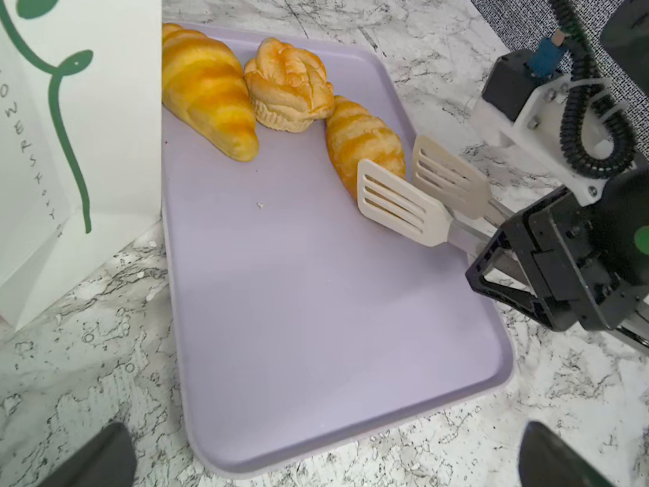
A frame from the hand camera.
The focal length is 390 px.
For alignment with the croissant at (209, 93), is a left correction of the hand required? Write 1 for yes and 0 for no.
1
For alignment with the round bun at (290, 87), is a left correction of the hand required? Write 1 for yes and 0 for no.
1
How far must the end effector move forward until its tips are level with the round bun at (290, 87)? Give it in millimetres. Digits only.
311
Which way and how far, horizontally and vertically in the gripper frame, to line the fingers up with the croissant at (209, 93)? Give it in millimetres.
89 left, then 29 up
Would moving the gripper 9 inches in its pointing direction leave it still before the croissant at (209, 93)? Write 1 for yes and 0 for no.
1
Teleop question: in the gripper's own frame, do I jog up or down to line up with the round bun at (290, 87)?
up
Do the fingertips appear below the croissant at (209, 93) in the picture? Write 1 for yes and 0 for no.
1
